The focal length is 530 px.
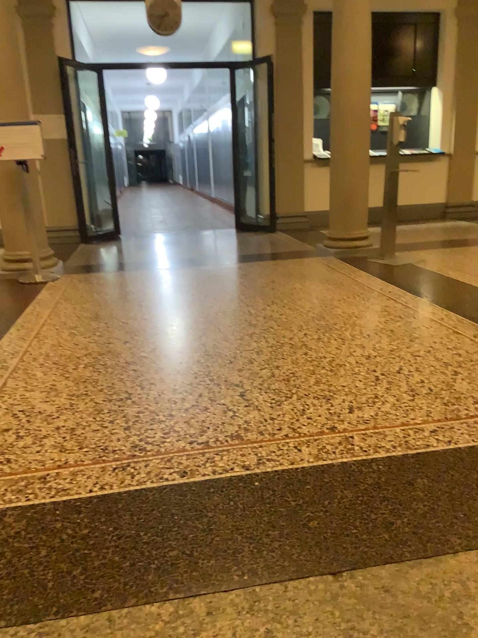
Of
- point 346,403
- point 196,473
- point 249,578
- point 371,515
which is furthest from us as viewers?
point 346,403

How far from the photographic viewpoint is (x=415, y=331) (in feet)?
9.89

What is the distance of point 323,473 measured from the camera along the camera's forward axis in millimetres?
1665

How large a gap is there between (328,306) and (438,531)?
229 centimetres

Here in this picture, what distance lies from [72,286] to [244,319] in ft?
6.09

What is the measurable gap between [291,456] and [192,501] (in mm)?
398

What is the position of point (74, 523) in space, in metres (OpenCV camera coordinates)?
(-0.46, 0.59, 1.48)

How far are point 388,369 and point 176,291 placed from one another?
2107 millimetres

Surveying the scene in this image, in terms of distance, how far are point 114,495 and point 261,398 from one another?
810 mm

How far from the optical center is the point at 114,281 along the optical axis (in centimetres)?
460

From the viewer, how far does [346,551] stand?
52.1 inches

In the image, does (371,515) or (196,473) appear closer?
(371,515)

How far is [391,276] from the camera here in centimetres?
450

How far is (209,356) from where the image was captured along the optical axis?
275 cm

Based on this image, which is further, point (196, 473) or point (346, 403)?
point (346, 403)

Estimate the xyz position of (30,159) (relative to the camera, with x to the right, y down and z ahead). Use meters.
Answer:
(-1.80, -1.32, 4.57)

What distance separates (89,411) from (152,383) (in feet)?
1.13

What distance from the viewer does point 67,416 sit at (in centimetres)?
213

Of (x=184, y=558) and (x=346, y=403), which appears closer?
(x=184, y=558)

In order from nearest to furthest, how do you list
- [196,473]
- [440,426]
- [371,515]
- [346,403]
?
1. [371,515]
2. [196,473]
3. [440,426]
4. [346,403]

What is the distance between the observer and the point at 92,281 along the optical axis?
4.64 m

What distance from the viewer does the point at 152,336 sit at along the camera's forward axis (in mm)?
3115

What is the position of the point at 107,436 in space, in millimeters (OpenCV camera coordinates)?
(-485, 459, 1955)
